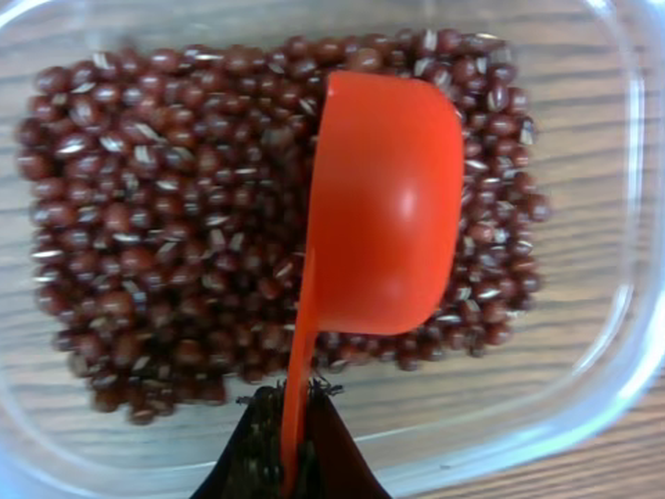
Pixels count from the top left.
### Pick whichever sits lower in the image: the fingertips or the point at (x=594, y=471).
the point at (x=594, y=471)

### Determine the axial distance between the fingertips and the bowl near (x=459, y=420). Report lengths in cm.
6.6 centimetres

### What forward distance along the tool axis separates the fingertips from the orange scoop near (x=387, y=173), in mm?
20 millimetres

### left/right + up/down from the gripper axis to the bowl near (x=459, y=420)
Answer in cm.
right: 6.4 centimetres, down: 6.9 centimetres

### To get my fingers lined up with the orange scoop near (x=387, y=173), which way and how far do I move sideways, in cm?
right: 1.8 centimetres

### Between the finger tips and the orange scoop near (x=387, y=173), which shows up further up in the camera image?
the orange scoop near (x=387, y=173)

